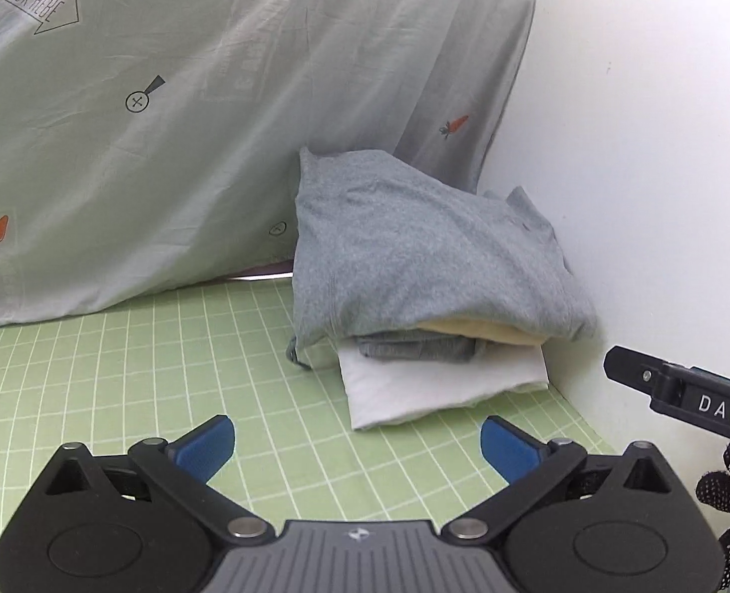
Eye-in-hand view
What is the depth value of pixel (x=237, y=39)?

33.2 cm.

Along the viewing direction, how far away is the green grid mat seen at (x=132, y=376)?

36.8 cm.

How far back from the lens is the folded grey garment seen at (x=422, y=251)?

33.8 cm.

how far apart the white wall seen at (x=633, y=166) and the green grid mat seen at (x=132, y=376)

63.7 cm.

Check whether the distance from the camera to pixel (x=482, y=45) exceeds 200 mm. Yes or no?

Yes.

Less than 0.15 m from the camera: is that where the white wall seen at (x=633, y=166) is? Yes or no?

No.

